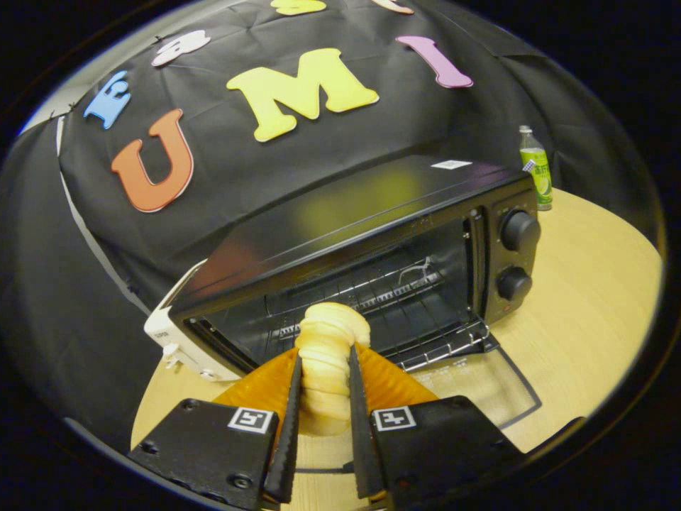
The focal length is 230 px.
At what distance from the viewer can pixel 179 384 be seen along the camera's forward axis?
28.0 cm

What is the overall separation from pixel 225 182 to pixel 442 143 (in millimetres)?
586

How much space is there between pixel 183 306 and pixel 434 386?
251 millimetres

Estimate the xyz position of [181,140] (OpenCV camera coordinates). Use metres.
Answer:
(-0.430, -0.368, 0.429)

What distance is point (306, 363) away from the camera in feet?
0.38

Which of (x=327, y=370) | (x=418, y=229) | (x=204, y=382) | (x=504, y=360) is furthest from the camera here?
(x=204, y=382)

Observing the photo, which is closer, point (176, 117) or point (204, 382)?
point (204, 382)

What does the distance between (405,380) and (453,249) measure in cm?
14.7

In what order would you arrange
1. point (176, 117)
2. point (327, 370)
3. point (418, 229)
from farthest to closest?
1. point (176, 117)
2. point (418, 229)
3. point (327, 370)

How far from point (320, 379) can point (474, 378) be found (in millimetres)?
175

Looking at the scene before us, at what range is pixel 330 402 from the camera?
0.09m

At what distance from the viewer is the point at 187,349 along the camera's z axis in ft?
0.72

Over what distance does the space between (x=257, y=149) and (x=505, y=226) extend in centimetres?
54.5

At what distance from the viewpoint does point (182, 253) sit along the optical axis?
545mm

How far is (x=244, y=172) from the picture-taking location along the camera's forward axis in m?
0.49

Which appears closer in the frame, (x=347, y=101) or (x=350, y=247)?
(x=350, y=247)

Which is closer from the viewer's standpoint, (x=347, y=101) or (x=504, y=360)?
(x=504, y=360)

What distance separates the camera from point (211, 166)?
47.3 centimetres

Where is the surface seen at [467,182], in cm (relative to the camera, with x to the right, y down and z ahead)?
(9.5, -6.2, 14.1)

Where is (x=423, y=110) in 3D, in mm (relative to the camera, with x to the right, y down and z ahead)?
(231, -447, 459)

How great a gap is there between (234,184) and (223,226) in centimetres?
12.6

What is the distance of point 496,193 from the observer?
12.2 cm

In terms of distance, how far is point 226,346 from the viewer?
18.2cm
